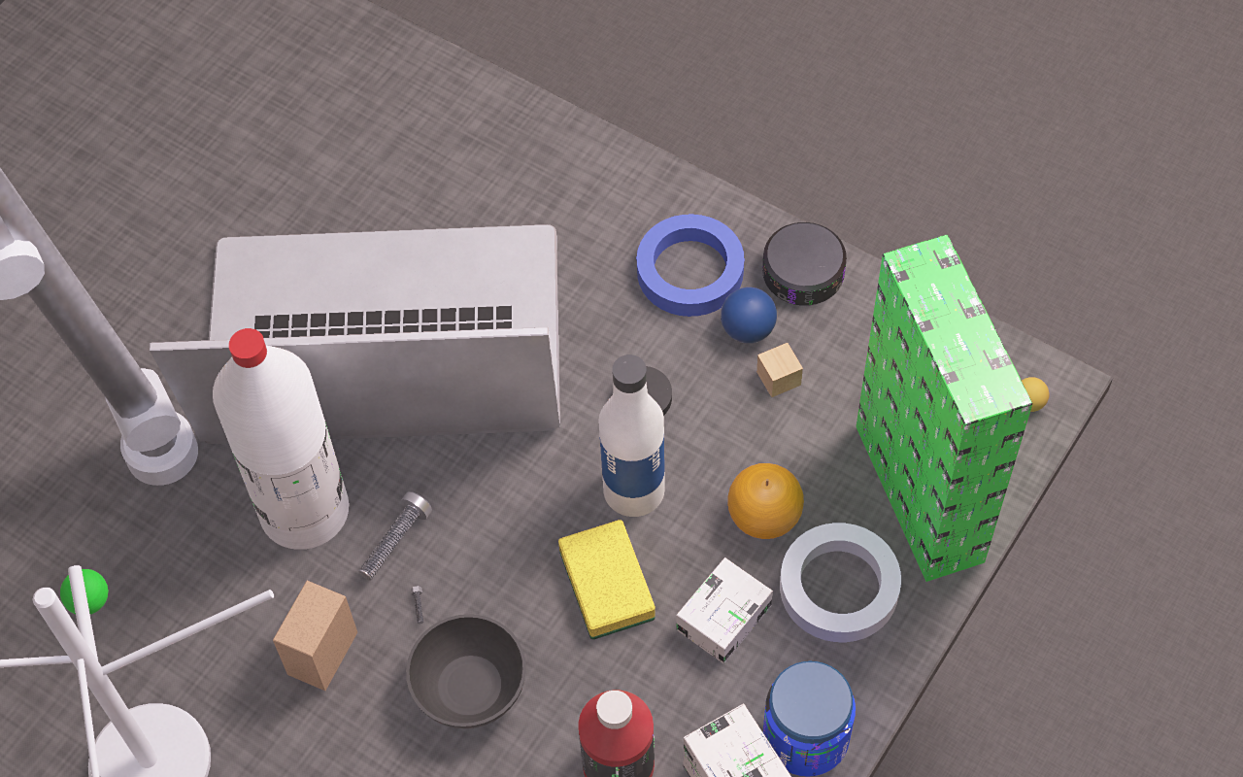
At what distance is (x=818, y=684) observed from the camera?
1810mm

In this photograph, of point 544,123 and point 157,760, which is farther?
point 544,123

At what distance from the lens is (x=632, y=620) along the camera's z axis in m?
1.928

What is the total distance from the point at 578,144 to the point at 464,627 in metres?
0.585

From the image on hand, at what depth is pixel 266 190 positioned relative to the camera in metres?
2.206

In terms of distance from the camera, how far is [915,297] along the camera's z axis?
5.756 ft

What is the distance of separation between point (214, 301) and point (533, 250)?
333 mm

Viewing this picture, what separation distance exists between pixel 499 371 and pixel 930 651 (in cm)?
47.9

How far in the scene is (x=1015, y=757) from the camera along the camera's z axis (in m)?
2.538

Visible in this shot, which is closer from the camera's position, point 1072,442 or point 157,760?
point 157,760

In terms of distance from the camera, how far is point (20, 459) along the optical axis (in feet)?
6.722

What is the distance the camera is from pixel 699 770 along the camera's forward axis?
1812mm

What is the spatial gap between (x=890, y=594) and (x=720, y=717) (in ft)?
0.726

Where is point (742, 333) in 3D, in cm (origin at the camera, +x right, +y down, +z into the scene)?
(12.1, -5.5, 206.1)

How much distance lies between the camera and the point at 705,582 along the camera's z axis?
1925 mm

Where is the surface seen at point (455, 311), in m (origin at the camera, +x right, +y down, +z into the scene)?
(-0.169, -0.079, 2.109)

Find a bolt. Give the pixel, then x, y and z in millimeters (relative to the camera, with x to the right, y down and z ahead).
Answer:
[418, 603], at (-193, 204, 1952)

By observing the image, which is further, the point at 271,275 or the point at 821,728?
the point at 271,275
